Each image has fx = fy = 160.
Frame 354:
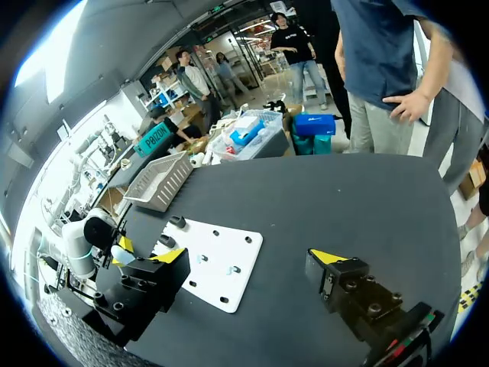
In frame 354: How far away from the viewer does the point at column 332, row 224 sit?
10.0 inches
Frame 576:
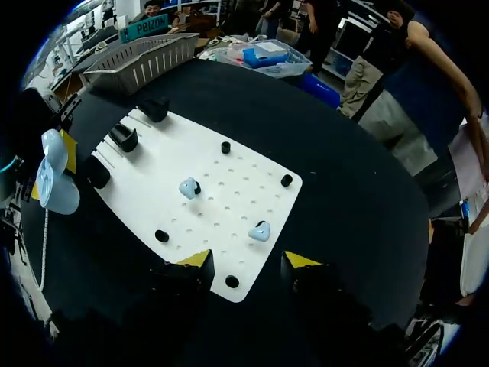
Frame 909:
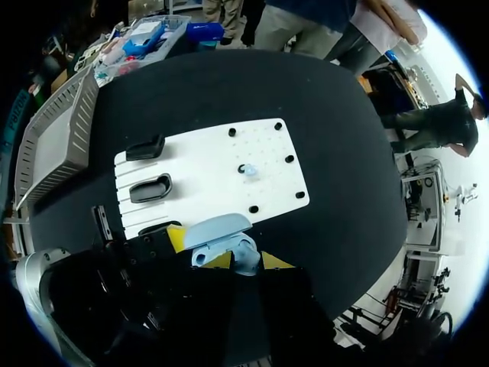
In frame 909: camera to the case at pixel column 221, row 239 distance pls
3.8 inches
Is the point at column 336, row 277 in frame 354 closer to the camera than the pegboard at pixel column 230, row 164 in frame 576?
Yes
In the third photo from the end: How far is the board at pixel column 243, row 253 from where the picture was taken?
11.1 inches
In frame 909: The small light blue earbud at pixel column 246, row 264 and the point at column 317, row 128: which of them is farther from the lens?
The point at column 317, row 128
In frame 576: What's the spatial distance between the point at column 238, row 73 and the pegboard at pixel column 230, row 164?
10.0 inches
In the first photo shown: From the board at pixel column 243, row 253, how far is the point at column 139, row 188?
26.9 inches
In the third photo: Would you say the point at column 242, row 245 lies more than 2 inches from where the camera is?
Yes
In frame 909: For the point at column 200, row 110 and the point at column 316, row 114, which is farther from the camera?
The point at column 316, row 114
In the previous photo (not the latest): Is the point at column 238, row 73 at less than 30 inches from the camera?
Yes
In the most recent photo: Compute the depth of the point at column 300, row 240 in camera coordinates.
10.0 inches
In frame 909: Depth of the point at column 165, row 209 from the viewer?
8.1 inches
